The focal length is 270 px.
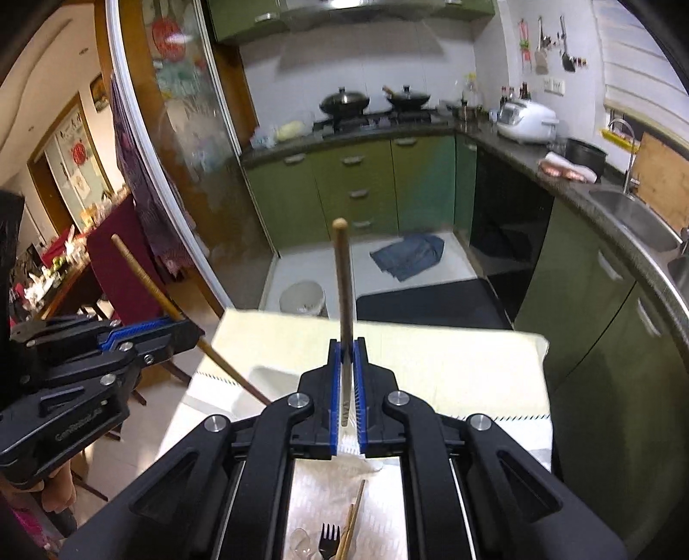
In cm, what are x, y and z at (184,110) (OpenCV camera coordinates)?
(-71.0, -78.6, 84.4)

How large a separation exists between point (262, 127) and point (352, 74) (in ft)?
2.485

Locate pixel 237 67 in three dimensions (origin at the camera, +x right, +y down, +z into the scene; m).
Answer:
(-0.736, -1.528, 1.287)

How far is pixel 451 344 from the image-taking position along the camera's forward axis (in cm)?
40.9

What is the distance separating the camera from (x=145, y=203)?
0.890 m

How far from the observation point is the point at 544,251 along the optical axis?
2.431 ft

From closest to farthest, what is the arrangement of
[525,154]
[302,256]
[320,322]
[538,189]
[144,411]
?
[320,322]
[538,189]
[525,154]
[144,411]
[302,256]

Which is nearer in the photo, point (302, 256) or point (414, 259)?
point (414, 259)

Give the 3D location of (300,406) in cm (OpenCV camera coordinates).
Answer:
(-1.3, 3.8, 7.5)

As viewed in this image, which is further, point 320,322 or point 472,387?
point 320,322

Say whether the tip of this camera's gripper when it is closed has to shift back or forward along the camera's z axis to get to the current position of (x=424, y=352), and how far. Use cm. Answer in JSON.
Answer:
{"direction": "forward", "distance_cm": 28.0}

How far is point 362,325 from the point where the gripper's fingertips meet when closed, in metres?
0.349

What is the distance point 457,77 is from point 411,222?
4.092 ft

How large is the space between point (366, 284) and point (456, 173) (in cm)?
90.6

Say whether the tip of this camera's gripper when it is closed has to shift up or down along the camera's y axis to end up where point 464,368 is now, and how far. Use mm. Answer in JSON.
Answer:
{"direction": "down", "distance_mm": 95}

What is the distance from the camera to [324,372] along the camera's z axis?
0.319ft

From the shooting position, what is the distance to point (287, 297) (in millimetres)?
1351

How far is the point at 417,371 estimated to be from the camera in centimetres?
38.9

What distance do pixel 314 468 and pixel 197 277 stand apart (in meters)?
1.272

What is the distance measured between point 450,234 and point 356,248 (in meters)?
0.700

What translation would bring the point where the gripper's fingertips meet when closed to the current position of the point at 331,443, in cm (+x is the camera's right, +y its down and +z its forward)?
(-0.4, 0.7, -6.6)

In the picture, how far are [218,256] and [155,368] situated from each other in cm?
96.4

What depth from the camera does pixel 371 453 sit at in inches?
2.54

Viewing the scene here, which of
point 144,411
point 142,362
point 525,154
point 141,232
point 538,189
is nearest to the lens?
point 142,362

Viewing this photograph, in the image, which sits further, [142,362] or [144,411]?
[144,411]

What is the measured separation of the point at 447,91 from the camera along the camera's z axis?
4.879 feet

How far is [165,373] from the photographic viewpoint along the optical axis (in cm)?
132.0
